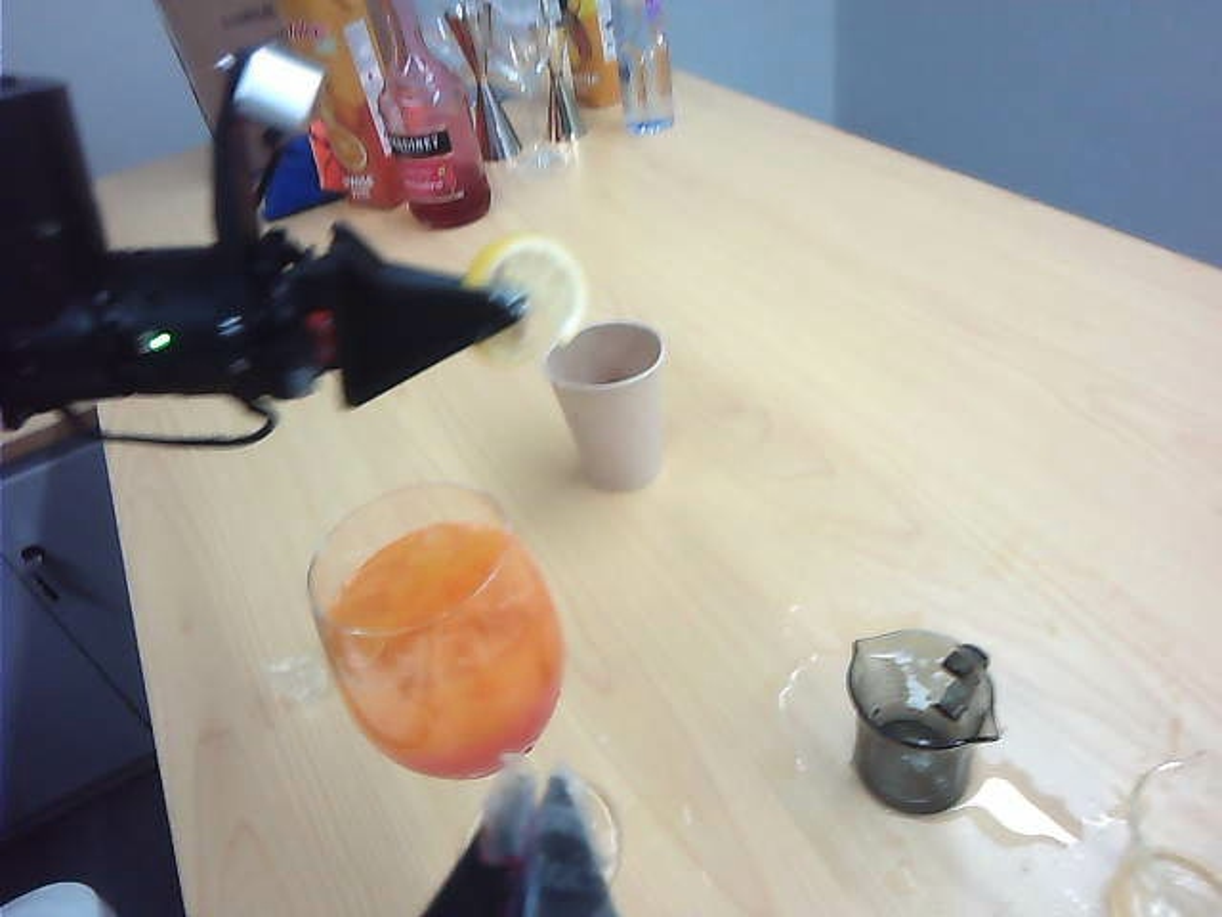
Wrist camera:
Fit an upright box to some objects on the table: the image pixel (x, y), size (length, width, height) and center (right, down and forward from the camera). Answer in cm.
clear glass: [923, 700], [6.1, 5.6, 5.9], [13.6, 11.7, 38.8] cm

